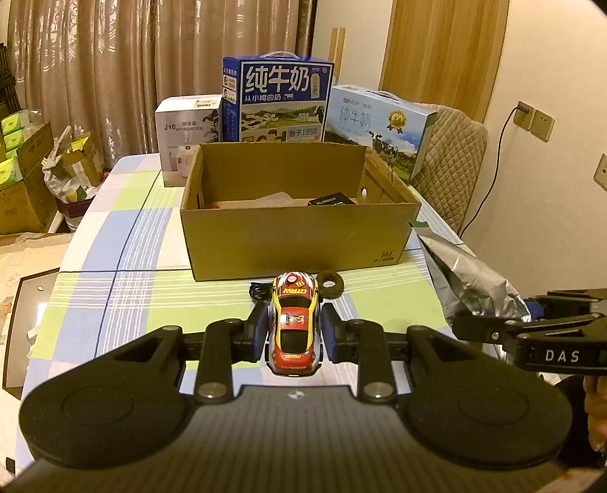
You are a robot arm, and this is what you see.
| foreground pick, the open cardboard box at x=300, y=235 vs the white box at x=188, y=137 | the open cardboard box |
| depth of the table at x=114, y=303 | 347 millimetres |
| the point at x=88, y=109 depth (from camera) | 1182 millimetres |
| closest between the point at x=324, y=382 and the point at x=279, y=294 | the point at x=279, y=294 |
| the point at x=420, y=162 camera range | 714 millimetres |
| the open cardboard box at x=300, y=235 to the white box at x=188, y=137 dist | 337 millimetres |
| the point at x=343, y=231 camera distance | 388 millimetres |
